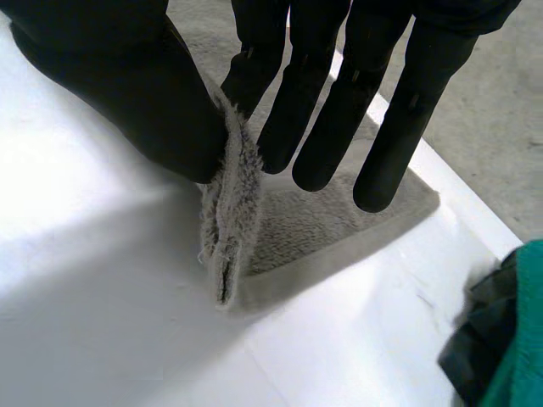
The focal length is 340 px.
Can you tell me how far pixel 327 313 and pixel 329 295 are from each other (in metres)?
0.01

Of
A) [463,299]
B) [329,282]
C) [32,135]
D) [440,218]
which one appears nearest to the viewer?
[32,135]

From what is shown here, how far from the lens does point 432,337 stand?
0.23 m

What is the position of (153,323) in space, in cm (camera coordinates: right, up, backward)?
(-4.7, -5.0, -13.5)

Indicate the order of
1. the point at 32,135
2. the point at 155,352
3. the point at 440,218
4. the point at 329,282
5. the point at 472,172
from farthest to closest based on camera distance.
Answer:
1. the point at 472,172
2. the point at 440,218
3. the point at 329,282
4. the point at 32,135
5. the point at 155,352

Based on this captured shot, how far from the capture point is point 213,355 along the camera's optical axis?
14.1 cm

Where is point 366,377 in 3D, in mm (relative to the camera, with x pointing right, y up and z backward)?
(52, -94, -176)

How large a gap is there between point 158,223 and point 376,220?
0.19 m

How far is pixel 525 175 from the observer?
0.52 meters

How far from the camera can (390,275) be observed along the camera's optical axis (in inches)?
9.72

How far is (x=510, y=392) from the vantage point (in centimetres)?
17.9

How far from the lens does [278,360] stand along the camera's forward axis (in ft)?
0.51

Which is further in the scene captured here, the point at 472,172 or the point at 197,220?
the point at 472,172

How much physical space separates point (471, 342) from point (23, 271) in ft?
0.87

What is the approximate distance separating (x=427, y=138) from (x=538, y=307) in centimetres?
43.8

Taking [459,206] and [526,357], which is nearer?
[526,357]

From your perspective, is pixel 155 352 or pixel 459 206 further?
pixel 459 206

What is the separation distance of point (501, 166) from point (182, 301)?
0.58 m

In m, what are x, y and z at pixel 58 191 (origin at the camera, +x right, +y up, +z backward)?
(-0.093, 0.004, -0.146)

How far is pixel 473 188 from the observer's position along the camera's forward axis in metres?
0.57

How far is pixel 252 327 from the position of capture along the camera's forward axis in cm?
15.8

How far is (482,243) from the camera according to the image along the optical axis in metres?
0.42

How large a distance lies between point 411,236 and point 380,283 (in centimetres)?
9.8
